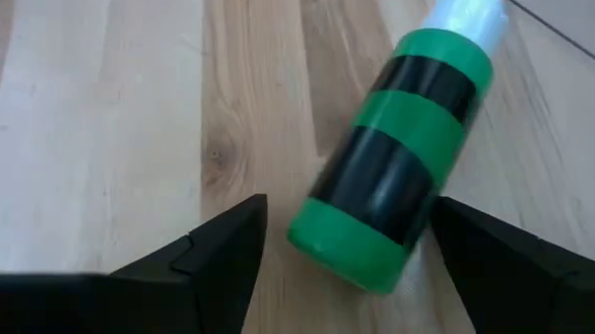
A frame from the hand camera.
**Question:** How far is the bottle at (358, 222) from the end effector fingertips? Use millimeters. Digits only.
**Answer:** 24

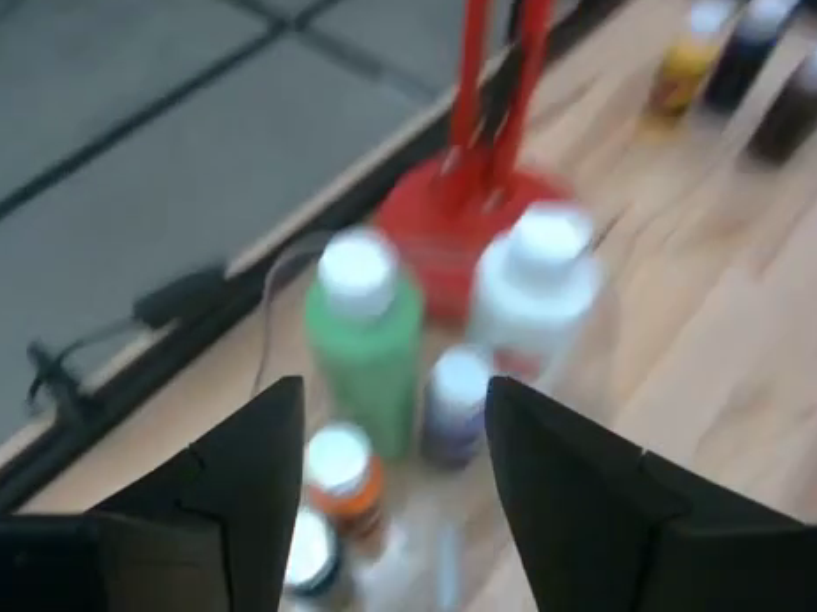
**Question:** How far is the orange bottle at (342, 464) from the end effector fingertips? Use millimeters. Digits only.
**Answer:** 141

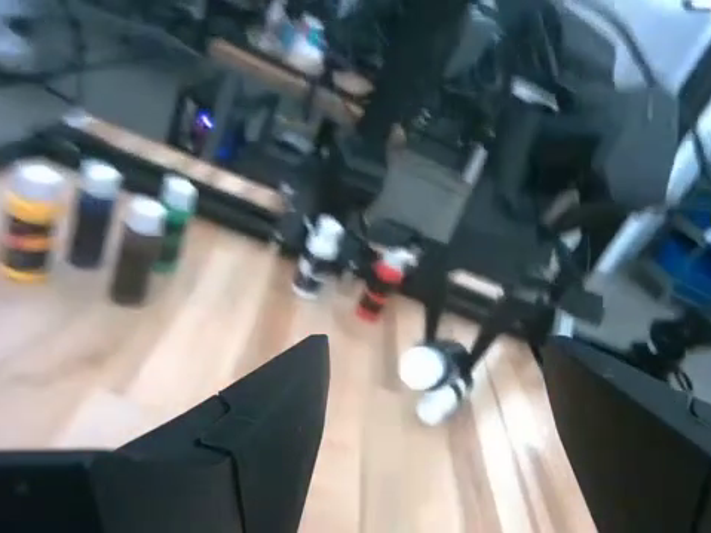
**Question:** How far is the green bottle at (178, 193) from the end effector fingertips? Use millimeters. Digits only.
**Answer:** 443

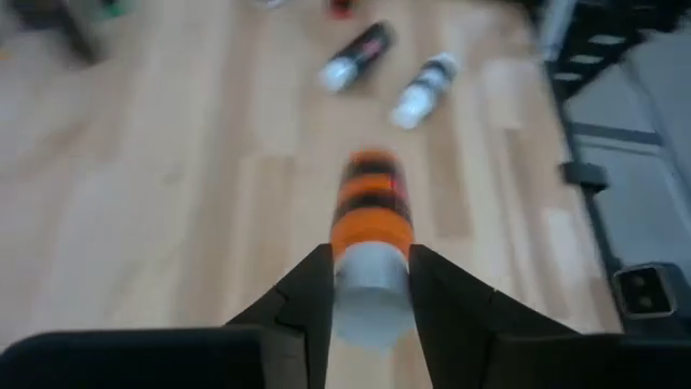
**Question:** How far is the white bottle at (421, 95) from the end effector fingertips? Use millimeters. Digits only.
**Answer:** 284

